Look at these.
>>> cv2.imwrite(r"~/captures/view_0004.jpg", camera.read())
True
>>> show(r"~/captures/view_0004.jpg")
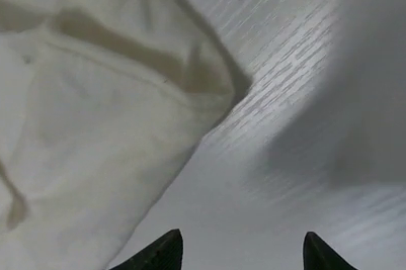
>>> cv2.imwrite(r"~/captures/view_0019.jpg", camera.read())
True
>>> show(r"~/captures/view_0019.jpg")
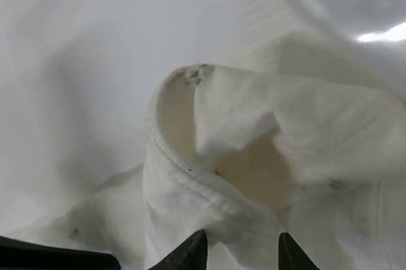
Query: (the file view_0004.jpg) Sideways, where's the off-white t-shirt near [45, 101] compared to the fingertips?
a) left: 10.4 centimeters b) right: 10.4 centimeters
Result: a)
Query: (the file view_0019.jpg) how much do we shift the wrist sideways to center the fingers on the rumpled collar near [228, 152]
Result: Left: 0.4 centimeters
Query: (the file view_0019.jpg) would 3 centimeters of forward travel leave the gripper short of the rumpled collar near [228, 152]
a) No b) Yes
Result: a)
